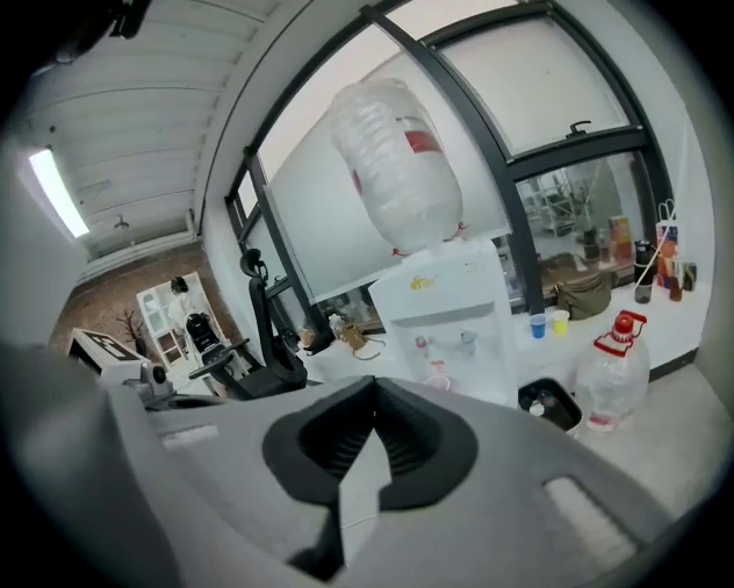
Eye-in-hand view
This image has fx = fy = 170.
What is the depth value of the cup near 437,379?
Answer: 0.453 metres
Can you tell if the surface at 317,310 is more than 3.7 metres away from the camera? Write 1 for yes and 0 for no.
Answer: 0
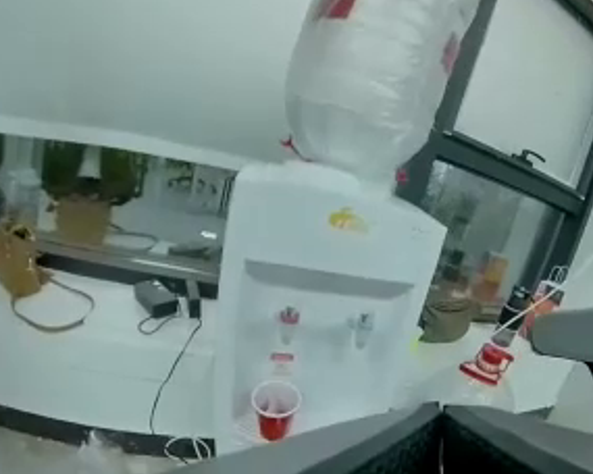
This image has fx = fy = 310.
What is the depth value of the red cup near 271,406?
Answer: 0.484 metres
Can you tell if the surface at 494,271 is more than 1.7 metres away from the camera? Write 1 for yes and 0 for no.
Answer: 0
